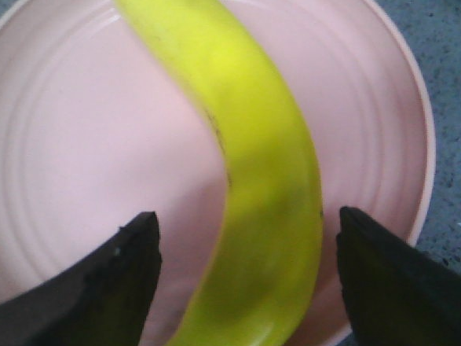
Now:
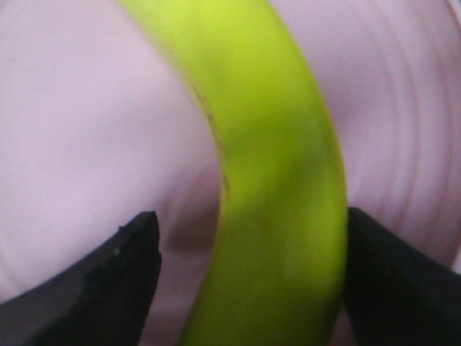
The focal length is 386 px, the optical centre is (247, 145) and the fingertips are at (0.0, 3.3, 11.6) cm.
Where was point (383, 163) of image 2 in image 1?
[355, 172]
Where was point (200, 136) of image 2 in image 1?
[211, 154]
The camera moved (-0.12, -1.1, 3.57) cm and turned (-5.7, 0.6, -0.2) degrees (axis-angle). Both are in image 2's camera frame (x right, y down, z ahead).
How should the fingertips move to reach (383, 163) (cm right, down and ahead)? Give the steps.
Same point in image 1: (355, 172)
Lens distortion: small
With the camera's turn undone = (355, 172) rotated by (5.7, -0.6, 0.2) degrees = (350, 134)
Parallax in x = 350 − 383 = -33 px
Pixels from centre = 350 − 247 = 103 px
Depth = (focal length × move right − pixels from centre × move ahead) ÷ parallax = (386 × (-0.12) − 103 × 3.57) ÷ (-33) = (-46.32 − 367.71) ÷ (-33) = -414.03 ÷ (-33) = 12.5 cm
Right of the camera = (x − centre x) × depth ÷ focal length = (383 − 247) × 12.5 ÷ 386 = 4.4 cm
Down from the camera = (y − centre y) × depth ÷ focal length = (163 − 145) × 12.5 ÷ 386 = 0.6 cm
From the fingertips = (right, down, depth) − fingertips = (4.4, 0.6, 12.5) − (0.0, 3.3, 11.6) = (4.4, -2.7, 0.9) cm
Would closing now pinch that exact spot? no
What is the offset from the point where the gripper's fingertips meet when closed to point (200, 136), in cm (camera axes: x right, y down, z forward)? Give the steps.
Same point in image 1: (211, 154)
Lens distortion: small
With the camera's turn undone = (211, 154) rotated by (5.7, -0.6, 0.2) degrees = (207, 115)
Parallax in y = 115 − 136 = -21 px
Pixels from centre = 115 − 145 = -30 px
Depth = (focal length × move down − pixels from centre × move ahead) ÷ parallax = (386 × (-1.1) − (-30) × 3.57) ÷ (-21) = (-424.6 − (-107.1)) ÷ (-21) = -317.5 ÷ (-21) = 15.1 cm
Right of the camera = (x − centre x) × depth ÷ focal length = (200 − 247) × 15.1 ÷ 386 = -1.8 cm
Down from the camera = (y − centre y) × depth ÷ focal length = (136 − 145) × 15.1 ÷ 386 = -0.4 cm
From the fingertips = (right, down, depth) − fingertips = (-1.8, -0.4, 15.1) − (0.0, 3.3, 11.6) = (-1.8, -3.7, 3.5) cm
Would closing now pinch that exact spot? no
